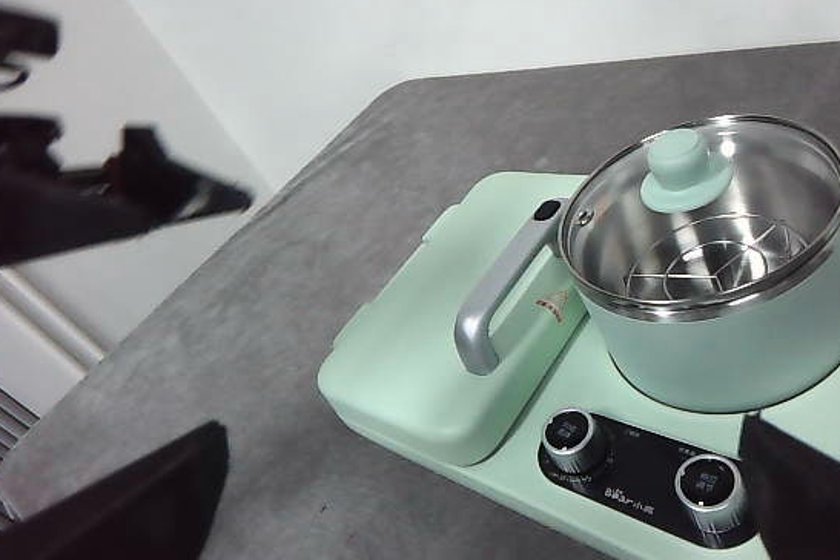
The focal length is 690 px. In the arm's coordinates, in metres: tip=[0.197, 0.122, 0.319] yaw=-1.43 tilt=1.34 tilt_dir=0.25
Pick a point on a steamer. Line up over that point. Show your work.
Steamer: pixel (731, 309)
Going straight down, the gripper lands: below the image
Gap right in the image ≈ 0.059 m
Gap up in the image ≈ 0.182 m
Image right, in the arm's axes = (cos(yaw), sin(yaw)) = (cos(-1.43), sin(-1.43)) = (0.140, -0.990)
Image up, in the arm's axes = (-sin(yaw), cos(yaw)) = (0.990, 0.140)
Move = gap right · image right + gap up · image up = 0.059 · (0.140, -0.990) + 0.182 · (0.990, 0.140) = (0.188, -0.033) m
New position = tip + move = (0.197, 0.122) + (0.188, -0.033) = (0.385, 0.089) m
Length of the move = √(0.188² + (-0.033)²) = 0.191 m
Lined up already (within 0.02 m)? 0.191 ≥ 0.02, so no
